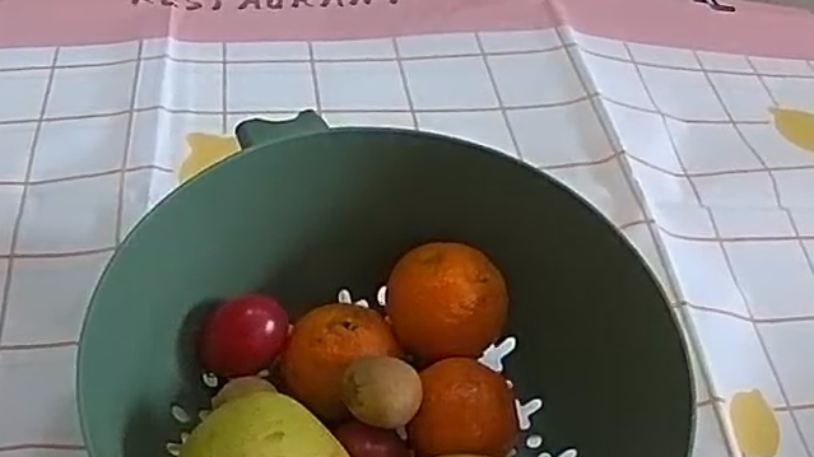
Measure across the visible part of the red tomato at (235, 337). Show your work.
Actual span ≈ 3.5 cm
Edges: (199, 344), (289, 327)
Apparent span = √((289 - 199)² + (344 - 327)²) = 92 px
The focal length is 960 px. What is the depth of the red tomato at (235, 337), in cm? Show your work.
Depth = focal length · actual span / apparent span = 960 · 3.5 / 92 = 36.5 cm
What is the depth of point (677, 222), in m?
0.437
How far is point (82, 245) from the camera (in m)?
0.420
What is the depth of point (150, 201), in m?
0.432
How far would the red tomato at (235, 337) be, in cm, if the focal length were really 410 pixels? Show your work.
Depth = focal length · actual span / apparent span = 410 · 3.5 / 92 = 15.6 cm
